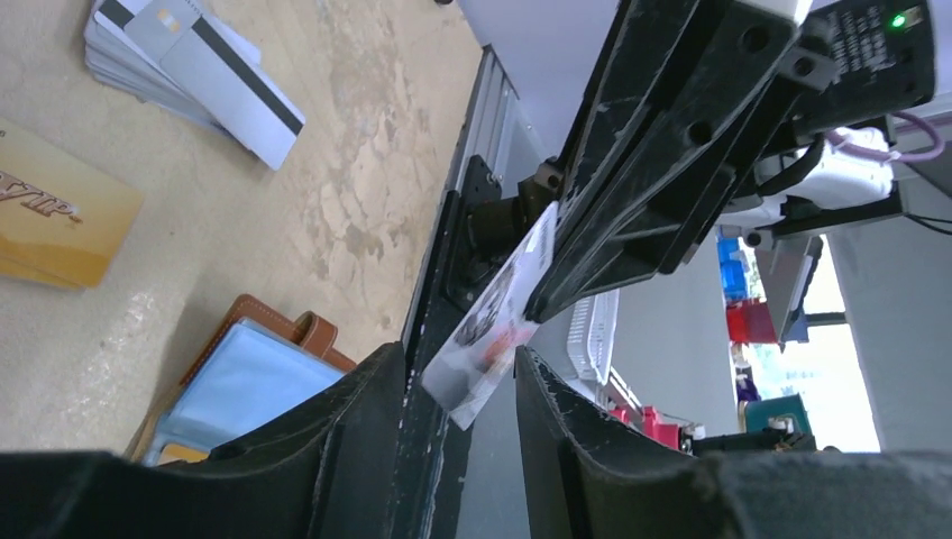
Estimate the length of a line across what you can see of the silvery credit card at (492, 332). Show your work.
Actual span ≈ 6.2 cm
Edge pixels: (441, 407), (554, 243)
Span in the image = sqrt((554 - 441)^2 + (407 - 243)^2) = 199 px
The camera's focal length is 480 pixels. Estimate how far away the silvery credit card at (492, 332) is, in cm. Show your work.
Distance from the camera = focal length * actual span / span in the image = 480 * 6.2 / 199 = 15.0 cm
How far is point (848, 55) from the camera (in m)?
0.205
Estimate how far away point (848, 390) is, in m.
2.401
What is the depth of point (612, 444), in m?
0.073
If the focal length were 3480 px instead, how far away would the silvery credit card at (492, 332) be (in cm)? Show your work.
Distance from the camera = focal length * actual span / span in the image = 3480 * 6.2 / 199 = 108.4 cm
